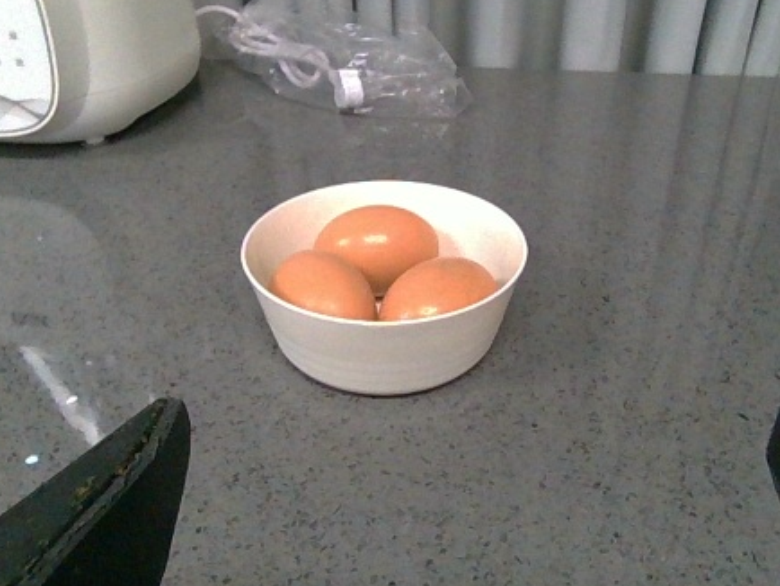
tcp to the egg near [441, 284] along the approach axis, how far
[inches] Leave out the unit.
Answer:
6.4
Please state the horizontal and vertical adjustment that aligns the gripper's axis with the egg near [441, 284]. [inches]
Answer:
right 0.2, then down 3.1
